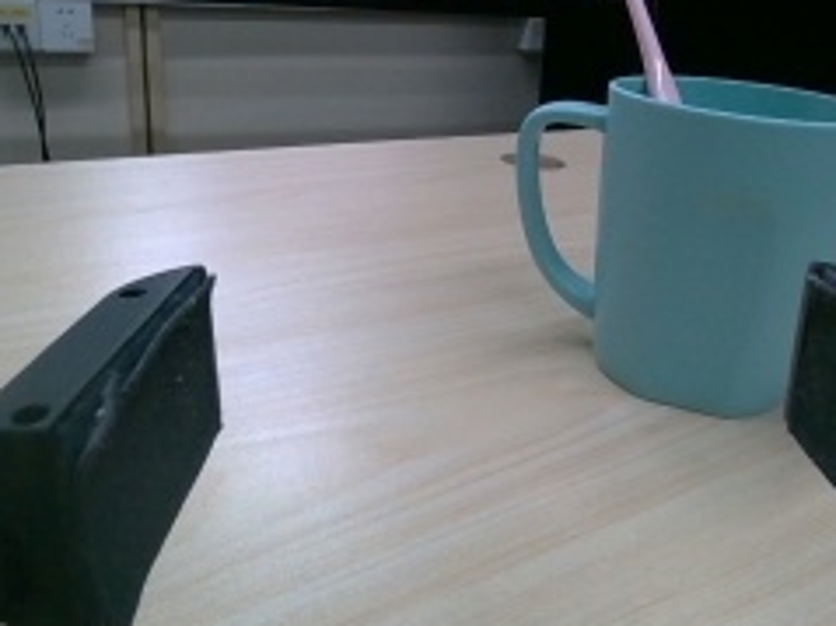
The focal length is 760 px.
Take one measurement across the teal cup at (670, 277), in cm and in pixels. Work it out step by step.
True size: about 12.3 cm
Opposite edges: (643, 398), (716, 81)
Size in pixels = sqrt((716 - 643)^2 + (398 - 81)^2) = 325 px
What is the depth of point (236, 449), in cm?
21.8
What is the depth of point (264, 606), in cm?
16.7
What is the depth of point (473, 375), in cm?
26.7
